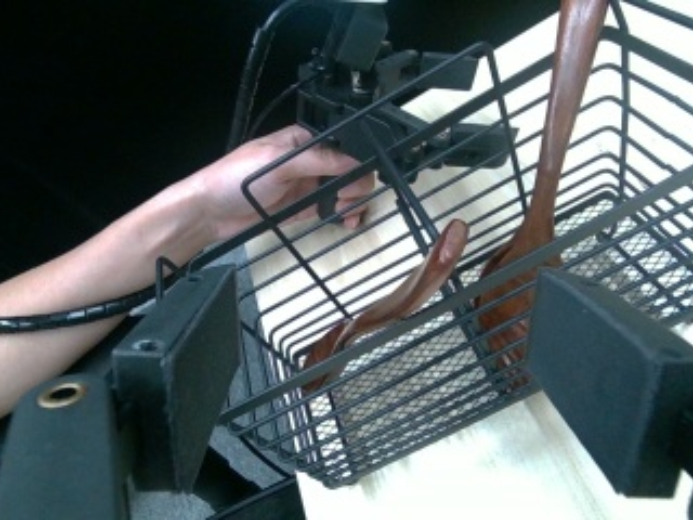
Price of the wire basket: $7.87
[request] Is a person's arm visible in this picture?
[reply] Yes, on the left side.
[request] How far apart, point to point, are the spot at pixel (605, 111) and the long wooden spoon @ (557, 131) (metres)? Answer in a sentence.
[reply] They're about 0.183 metres apart.
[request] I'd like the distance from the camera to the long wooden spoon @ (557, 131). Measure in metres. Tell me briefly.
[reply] 0.182 metres from the camera.
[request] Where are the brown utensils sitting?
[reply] They are inside the black wire basket.
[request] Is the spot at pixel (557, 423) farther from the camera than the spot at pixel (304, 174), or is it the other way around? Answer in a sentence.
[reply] The spot at pixel (304, 174) is the more distant one.
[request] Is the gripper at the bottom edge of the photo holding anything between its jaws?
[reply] No, its two dark jaws are open and don't appear to be gripping anything.
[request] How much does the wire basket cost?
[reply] The wire basket costs $7.87.
